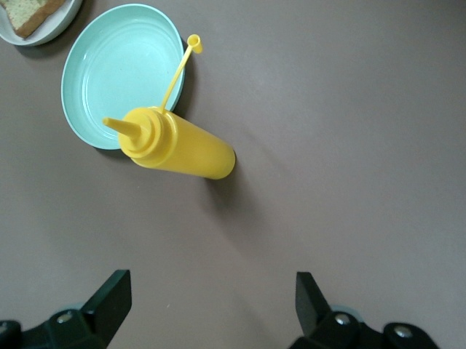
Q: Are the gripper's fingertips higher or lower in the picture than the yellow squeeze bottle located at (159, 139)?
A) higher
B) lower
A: B
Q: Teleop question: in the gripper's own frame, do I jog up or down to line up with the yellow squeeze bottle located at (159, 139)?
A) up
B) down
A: A
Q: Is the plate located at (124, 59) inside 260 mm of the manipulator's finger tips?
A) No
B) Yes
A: A
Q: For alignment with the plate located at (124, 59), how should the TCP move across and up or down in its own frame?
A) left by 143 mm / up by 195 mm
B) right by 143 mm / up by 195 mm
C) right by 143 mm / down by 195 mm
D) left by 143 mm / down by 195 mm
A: A
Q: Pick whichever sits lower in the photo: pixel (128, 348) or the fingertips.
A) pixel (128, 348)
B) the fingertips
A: A
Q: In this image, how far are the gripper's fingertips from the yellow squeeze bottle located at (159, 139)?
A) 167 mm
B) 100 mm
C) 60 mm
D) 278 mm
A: B
